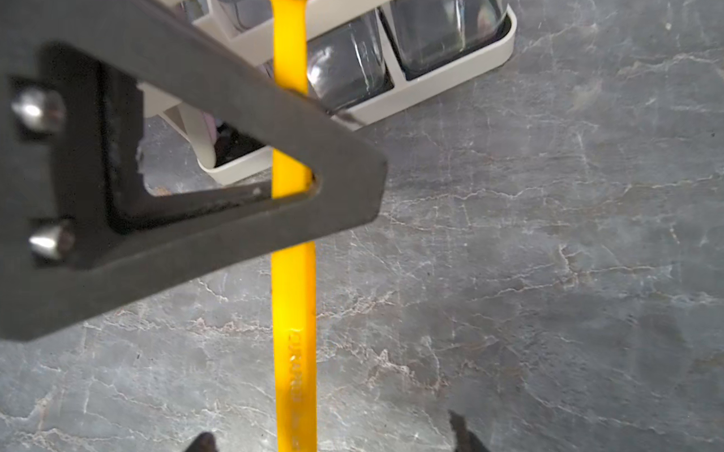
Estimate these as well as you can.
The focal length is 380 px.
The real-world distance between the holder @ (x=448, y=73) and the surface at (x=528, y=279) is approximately 129 millimeters.
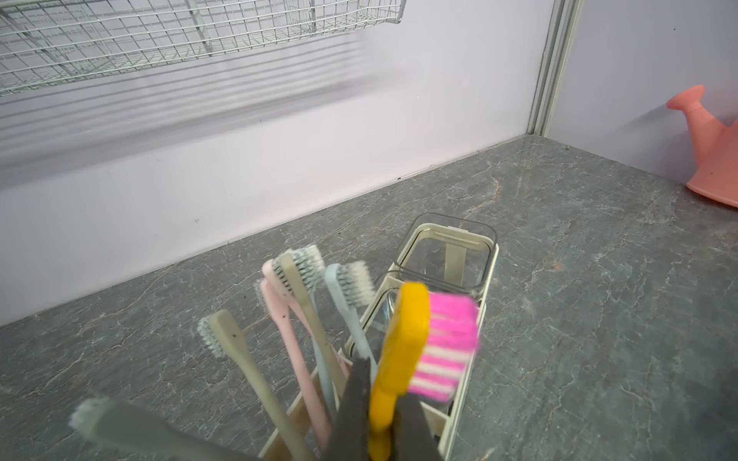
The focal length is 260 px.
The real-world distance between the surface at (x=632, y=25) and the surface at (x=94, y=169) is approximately 907 millimeters.
